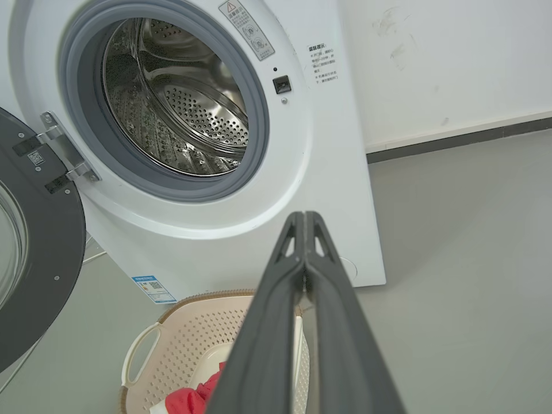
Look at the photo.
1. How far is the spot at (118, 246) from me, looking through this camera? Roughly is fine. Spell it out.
Six hundred sixty-eight millimetres.
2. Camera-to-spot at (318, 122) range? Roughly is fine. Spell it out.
Four hundred twelve millimetres.
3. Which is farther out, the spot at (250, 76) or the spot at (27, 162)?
The spot at (27, 162).
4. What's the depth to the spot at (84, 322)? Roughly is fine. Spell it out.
Nine hundred four millimetres.
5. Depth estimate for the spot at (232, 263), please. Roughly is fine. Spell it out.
Six hundred thirty-four millimetres.
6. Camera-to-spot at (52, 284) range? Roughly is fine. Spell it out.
Five hundred thirteen millimetres.
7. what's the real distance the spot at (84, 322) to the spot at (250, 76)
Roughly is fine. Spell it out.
Nine hundred seventeen millimetres.
